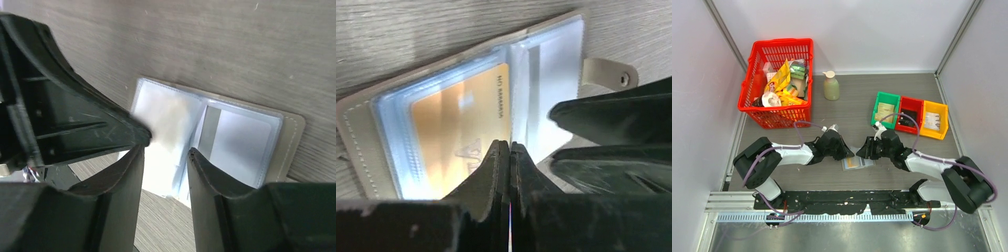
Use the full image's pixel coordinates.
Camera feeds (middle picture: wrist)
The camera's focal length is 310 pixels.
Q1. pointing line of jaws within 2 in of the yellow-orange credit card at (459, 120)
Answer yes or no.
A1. yes

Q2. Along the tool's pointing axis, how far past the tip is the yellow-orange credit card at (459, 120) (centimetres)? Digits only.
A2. 1.2

